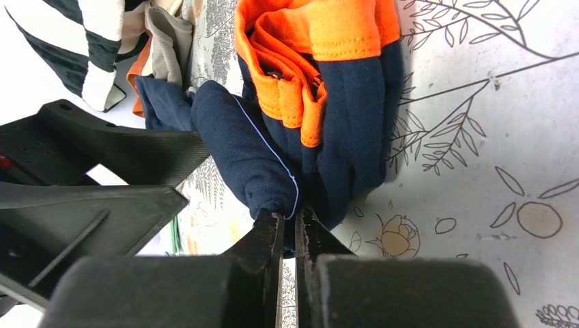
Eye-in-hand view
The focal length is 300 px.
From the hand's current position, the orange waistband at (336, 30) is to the right.
